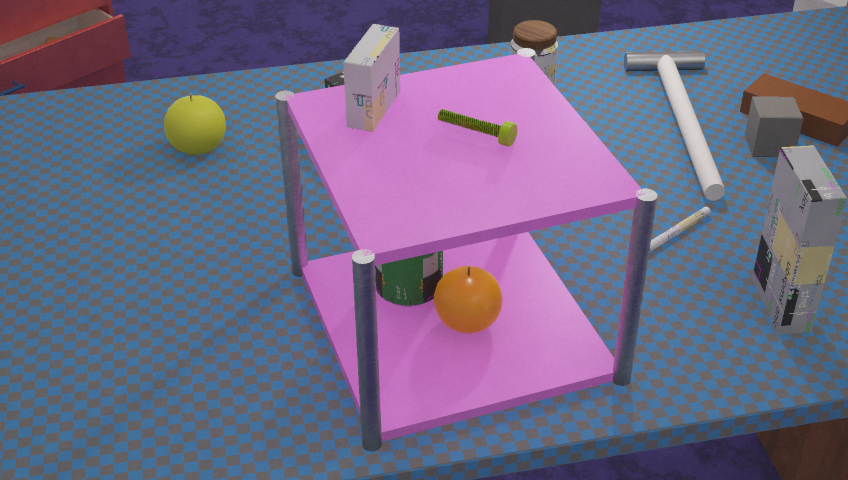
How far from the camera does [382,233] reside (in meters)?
1.009

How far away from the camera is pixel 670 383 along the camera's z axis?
1189mm

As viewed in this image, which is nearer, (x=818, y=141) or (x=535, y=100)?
(x=535, y=100)

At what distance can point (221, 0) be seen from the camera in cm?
392.2

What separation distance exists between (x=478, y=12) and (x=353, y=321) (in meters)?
2.741

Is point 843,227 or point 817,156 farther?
point 843,227

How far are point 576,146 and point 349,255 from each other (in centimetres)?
33.4

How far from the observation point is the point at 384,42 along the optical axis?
1125mm

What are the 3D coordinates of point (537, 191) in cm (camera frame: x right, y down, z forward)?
(10.2, -4.3, 105.7)

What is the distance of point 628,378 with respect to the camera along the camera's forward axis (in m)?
1.182

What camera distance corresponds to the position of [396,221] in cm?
102.3

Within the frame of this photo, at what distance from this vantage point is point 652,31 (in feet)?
5.814

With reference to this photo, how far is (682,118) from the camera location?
1.540 metres

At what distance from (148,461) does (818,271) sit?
68.6 centimetres

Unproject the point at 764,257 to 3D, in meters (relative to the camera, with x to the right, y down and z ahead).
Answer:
(0.367, 0.019, 1.272)

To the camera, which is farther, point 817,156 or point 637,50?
point 637,50

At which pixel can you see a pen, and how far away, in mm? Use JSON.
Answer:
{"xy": [679, 228], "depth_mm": 1375}

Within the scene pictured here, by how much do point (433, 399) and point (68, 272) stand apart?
462 mm
